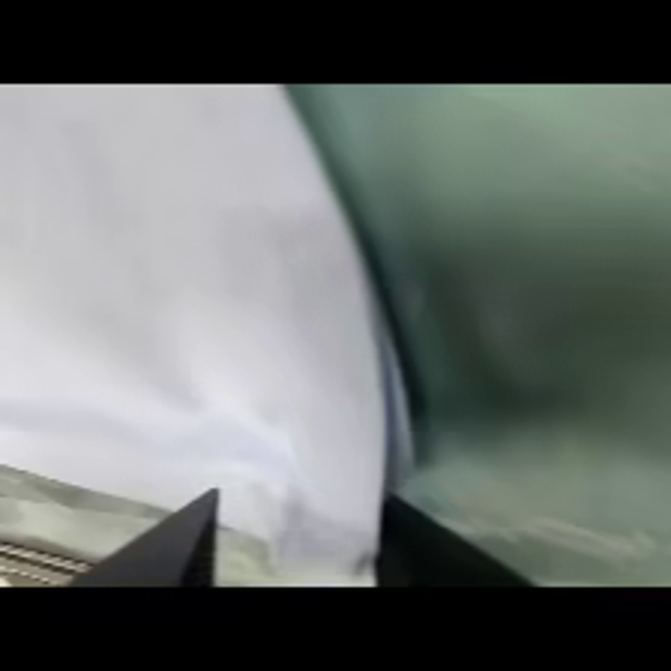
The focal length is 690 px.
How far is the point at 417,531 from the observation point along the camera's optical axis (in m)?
0.16

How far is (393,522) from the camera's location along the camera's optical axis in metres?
0.17

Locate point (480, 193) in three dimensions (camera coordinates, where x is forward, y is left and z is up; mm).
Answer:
(107, -30, 28)

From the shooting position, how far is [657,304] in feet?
0.37

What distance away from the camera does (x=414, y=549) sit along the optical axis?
153mm

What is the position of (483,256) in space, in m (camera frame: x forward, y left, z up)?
(0.114, -0.032, 0.019)

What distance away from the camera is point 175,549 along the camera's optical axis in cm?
14.9

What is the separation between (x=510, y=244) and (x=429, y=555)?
7.0 cm

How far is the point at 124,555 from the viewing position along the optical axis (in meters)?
0.14

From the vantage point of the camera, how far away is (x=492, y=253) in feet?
0.37

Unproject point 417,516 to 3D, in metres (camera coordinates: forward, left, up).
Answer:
(0.169, -0.031, -0.035)

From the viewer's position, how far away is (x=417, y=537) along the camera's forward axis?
15.7 centimetres

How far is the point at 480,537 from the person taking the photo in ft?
0.59
